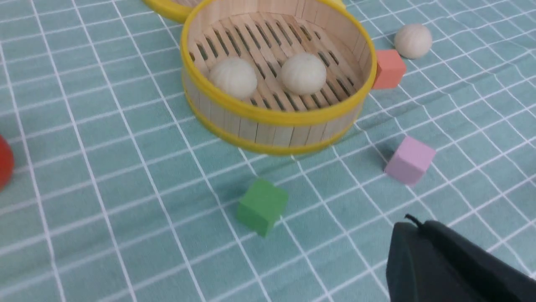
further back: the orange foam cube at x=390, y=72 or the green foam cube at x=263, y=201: The orange foam cube
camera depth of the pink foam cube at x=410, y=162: 15.2 inches
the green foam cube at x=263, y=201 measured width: 1.4 inches
